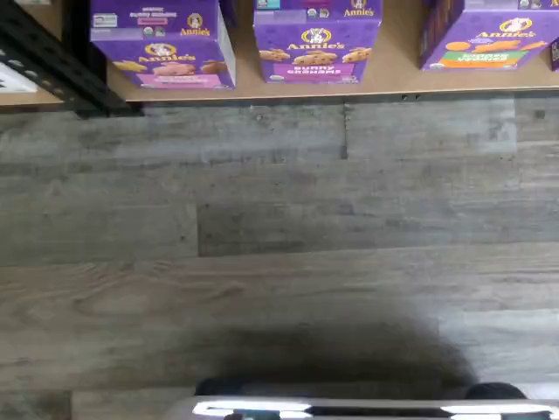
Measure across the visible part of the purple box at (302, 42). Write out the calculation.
Physical size: about 13.6 cm
Edges: (257, 42), (374, 42)
Size in the image = 374 - 257 = 117 px
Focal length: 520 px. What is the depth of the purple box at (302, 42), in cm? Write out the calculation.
Depth = focal length * physical size / size in the image = 520 * 13.6 / 117 = 60.4 cm
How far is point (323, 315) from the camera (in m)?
0.810
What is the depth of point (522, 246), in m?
0.811
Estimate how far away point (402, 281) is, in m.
0.810
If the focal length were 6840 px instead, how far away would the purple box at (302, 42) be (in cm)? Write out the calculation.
Depth = focal length * physical size / size in the image = 6840 * 13.6 / 117 = 795.1 cm
